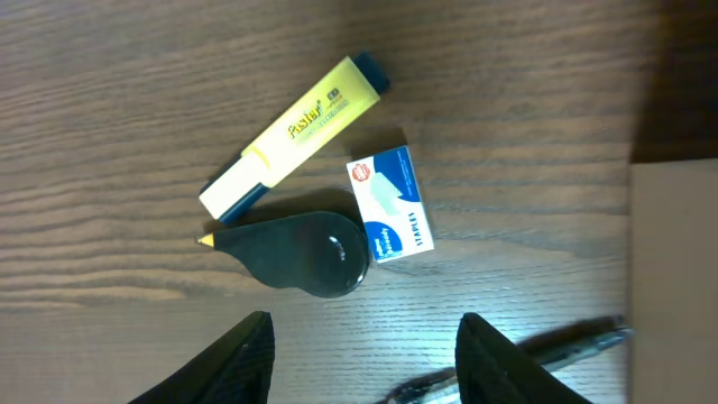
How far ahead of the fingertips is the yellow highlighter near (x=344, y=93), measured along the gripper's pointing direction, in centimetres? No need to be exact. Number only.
11
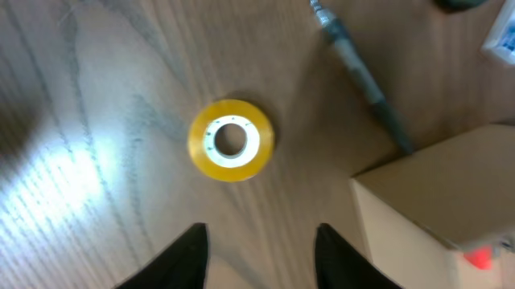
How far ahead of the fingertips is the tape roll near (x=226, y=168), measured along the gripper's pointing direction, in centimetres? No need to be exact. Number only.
8
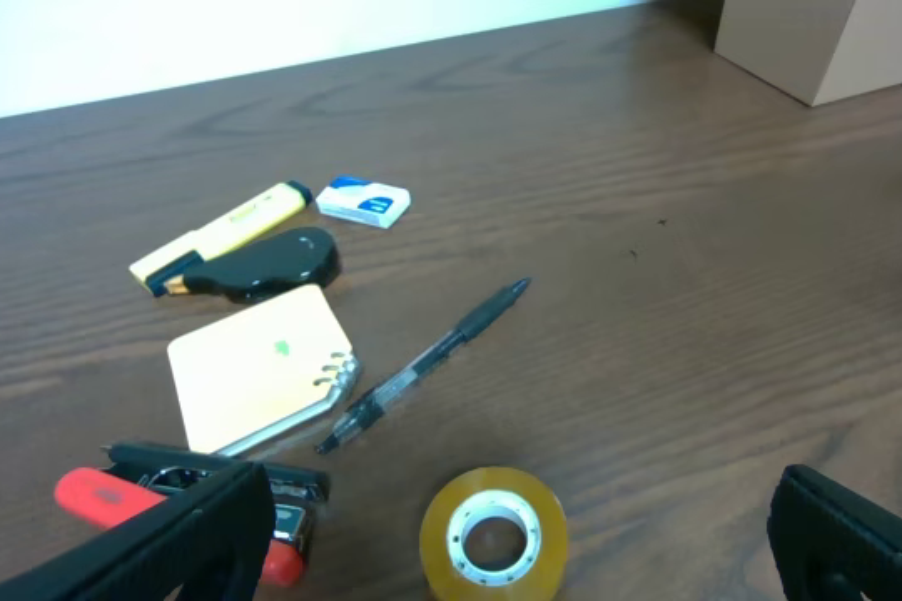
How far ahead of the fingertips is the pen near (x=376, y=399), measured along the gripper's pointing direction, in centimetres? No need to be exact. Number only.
14
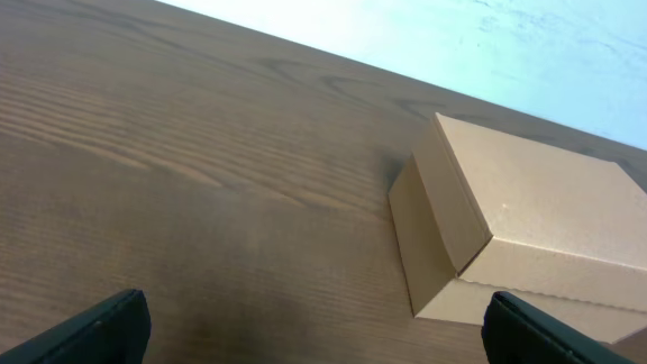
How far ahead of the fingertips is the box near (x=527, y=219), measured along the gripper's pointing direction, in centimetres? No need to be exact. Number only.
13
